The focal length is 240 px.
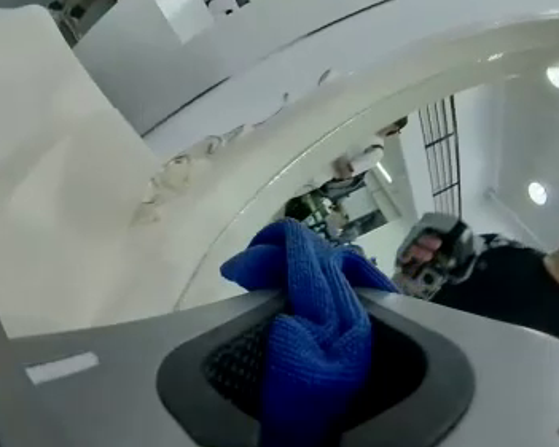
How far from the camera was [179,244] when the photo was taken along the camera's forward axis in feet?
0.761

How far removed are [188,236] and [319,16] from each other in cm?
114.3

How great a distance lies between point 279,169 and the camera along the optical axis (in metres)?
0.244

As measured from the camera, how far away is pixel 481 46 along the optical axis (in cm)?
16.0

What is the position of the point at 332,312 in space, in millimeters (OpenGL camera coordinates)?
(18, -32, -86)

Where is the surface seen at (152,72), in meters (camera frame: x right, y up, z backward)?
(-0.646, 0.685, -0.965)

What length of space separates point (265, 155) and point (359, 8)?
1121 millimetres

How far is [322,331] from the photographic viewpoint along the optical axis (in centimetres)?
8.4

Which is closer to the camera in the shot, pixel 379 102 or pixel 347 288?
pixel 347 288

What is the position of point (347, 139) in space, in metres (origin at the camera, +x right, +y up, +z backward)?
(0.076, 0.093, -0.249)

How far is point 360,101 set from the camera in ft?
0.744

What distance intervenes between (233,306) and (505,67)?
13.71 inches

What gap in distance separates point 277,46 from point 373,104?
986 mm

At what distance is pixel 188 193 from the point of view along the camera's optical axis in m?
0.266

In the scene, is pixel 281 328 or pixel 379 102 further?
pixel 379 102

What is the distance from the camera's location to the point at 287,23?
849 millimetres

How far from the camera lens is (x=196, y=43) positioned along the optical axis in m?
0.895

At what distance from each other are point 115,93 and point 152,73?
236mm

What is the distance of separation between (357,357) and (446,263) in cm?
37.7

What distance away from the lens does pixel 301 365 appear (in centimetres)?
7.6

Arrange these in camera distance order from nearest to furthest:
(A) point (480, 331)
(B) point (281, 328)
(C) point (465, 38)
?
1. (A) point (480, 331)
2. (B) point (281, 328)
3. (C) point (465, 38)

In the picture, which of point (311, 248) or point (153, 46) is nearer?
point (311, 248)

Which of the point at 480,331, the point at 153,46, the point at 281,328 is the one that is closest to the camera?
the point at 480,331
